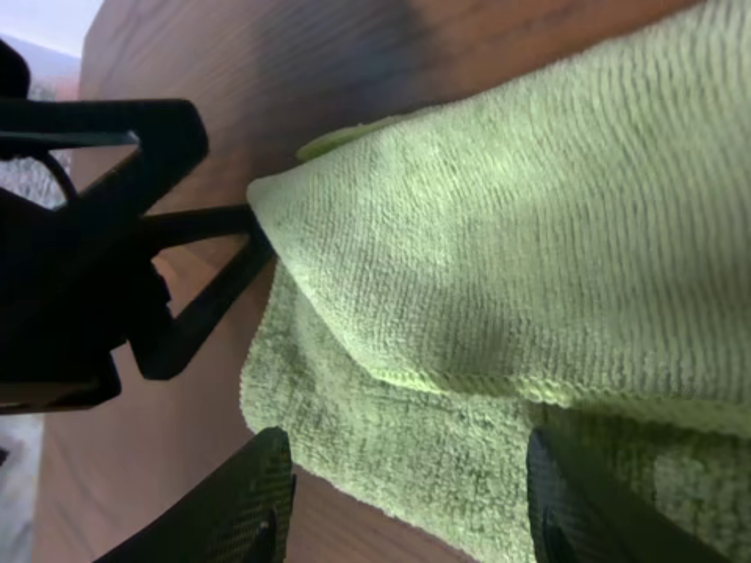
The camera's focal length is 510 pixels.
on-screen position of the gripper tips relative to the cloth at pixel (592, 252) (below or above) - Below
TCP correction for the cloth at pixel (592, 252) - Right 3.6 cm, up 3.6 cm
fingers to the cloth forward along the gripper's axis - 1.8 cm
